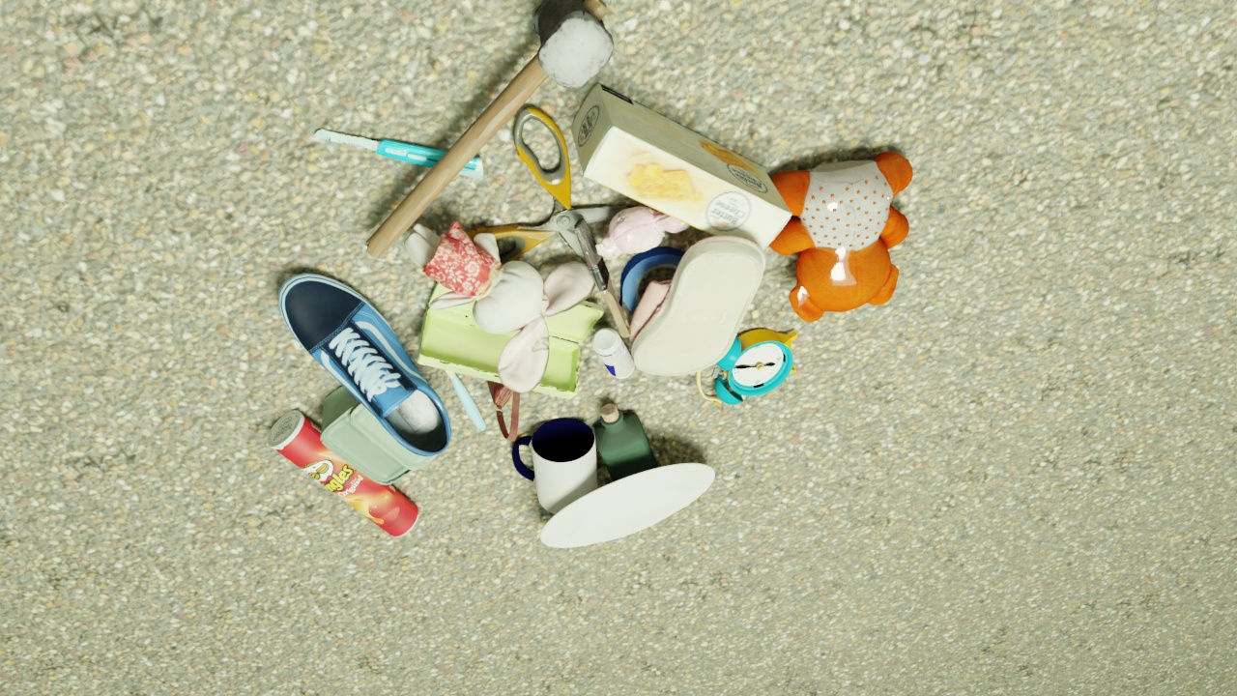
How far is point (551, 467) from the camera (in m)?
1.081
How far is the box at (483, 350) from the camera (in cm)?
99.0
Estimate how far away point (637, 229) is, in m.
0.893
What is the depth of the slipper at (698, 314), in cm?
95.3
